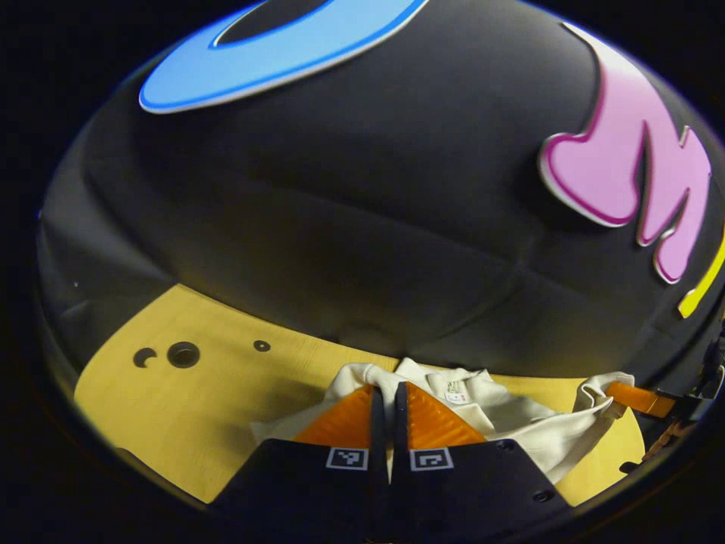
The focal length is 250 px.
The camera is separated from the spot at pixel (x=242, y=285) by 27.3 cm.
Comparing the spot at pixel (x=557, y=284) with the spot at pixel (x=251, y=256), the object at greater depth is the spot at pixel (x=251, y=256).
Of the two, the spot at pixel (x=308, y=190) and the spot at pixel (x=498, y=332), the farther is the spot at pixel (x=498, y=332).
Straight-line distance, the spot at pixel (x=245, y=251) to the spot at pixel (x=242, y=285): 7.4 cm.
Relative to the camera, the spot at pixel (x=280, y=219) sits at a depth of 18.4 cm.
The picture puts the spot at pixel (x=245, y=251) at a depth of 22.1 cm.
